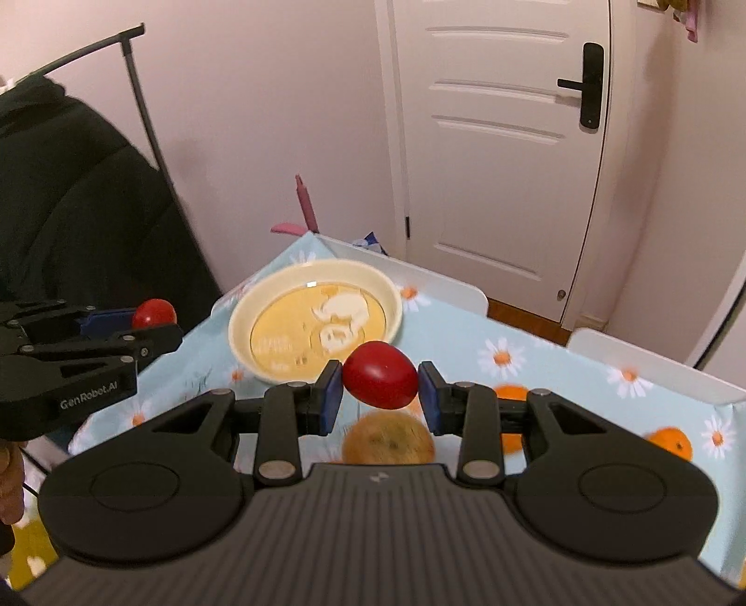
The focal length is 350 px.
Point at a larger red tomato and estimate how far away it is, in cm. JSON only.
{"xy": [379, 375], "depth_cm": 13.2}
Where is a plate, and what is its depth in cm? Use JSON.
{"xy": [309, 314], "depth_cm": 42.4}
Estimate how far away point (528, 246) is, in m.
1.246
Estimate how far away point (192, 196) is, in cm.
76.4
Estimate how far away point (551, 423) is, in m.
0.071
